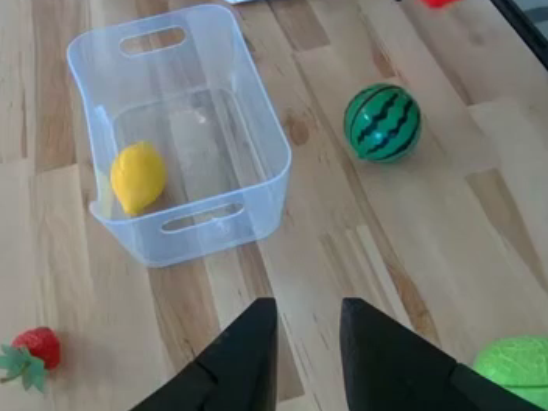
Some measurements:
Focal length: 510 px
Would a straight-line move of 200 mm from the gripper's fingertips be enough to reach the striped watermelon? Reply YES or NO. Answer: NO
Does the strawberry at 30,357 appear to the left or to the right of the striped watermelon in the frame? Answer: Left
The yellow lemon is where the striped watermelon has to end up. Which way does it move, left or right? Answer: Left
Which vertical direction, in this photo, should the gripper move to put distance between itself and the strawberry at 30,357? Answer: Up
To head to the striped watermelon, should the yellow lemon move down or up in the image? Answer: Up
